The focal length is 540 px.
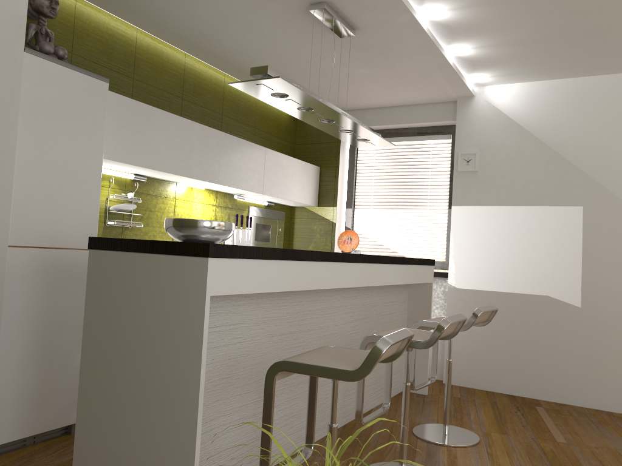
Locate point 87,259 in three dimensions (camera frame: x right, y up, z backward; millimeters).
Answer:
(-1295, -153, -3115)

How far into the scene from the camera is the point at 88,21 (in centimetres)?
361

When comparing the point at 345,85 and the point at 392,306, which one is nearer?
the point at 392,306

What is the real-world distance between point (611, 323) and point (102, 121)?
408 cm

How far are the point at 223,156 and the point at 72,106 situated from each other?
152 centimetres

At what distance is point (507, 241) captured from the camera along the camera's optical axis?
4.77 meters

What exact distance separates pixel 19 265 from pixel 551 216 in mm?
4018

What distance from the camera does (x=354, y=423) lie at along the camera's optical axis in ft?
11.8

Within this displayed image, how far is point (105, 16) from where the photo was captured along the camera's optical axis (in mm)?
3730

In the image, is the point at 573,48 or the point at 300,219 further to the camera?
the point at 300,219

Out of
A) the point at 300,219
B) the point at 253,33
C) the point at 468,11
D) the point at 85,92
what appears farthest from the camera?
the point at 300,219

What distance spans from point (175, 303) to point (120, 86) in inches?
94.6

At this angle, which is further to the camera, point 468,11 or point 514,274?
point 514,274

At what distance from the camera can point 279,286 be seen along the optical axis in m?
2.41

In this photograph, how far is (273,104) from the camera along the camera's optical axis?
317 centimetres

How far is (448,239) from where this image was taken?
5.29 metres

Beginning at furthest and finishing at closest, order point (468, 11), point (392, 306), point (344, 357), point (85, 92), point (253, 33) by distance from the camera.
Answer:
point (392, 306) → point (253, 33) → point (468, 11) → point (85, 92) → point (344, 357)

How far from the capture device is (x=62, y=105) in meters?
2.94

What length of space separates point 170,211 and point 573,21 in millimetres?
3211

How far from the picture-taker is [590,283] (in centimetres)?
444

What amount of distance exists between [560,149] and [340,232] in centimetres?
230

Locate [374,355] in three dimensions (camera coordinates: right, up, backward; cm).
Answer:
(21, -40, -175)

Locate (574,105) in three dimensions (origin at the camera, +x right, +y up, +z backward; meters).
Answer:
(2.24, 1.08, -4.58)
